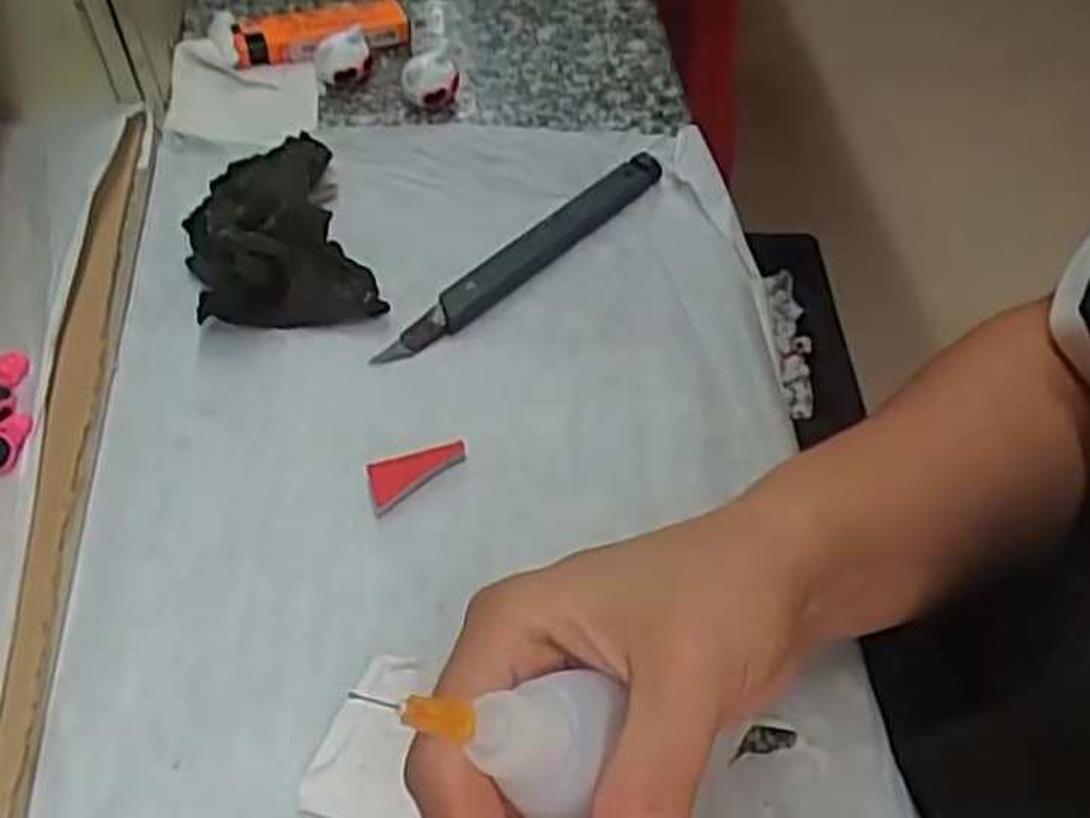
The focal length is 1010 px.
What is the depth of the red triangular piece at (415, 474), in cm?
33.2
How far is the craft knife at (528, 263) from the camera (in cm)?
38.9
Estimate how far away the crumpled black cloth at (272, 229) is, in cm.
37.9
